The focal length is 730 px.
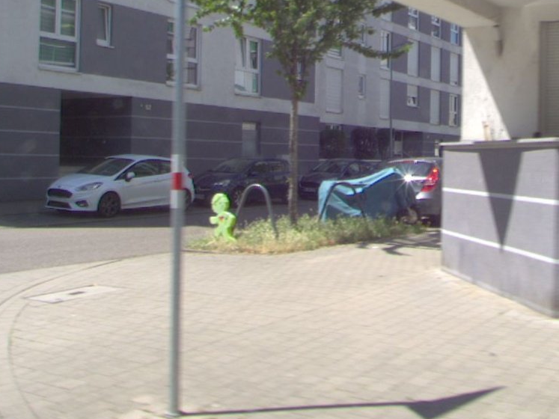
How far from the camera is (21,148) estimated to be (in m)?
21.5

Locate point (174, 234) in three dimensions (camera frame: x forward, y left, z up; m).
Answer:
(14.56, 1.96, -0.43)

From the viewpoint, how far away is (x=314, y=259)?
33.8 ft

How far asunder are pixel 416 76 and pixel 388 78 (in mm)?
3664

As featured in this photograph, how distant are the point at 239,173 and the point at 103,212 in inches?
203

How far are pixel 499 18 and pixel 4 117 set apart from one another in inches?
624

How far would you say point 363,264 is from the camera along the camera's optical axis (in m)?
9.62

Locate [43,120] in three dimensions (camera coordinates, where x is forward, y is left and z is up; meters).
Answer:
(22.00, 6.75, 2.52)

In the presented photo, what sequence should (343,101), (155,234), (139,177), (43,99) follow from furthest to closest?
(343,101), (43,99), (139,177), (155,234)

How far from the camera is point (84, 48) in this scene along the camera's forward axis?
22.9m

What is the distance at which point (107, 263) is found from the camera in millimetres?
10452

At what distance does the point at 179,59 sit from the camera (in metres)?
26.2

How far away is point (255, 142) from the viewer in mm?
29823

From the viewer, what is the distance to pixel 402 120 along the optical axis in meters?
44.5

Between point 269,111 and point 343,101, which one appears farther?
point 343,101

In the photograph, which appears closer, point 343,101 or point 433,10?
point 433,10

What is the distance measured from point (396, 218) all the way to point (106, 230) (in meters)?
5.70

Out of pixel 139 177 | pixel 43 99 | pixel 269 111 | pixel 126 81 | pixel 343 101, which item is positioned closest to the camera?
pixel 139 177

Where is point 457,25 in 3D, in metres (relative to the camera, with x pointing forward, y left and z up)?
(8.97, -2.26, 2.23)

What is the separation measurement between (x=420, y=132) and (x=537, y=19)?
1530 inches

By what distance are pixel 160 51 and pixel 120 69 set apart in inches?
73.0

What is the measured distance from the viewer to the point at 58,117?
22.4 meters

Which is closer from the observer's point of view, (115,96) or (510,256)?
(510,256)
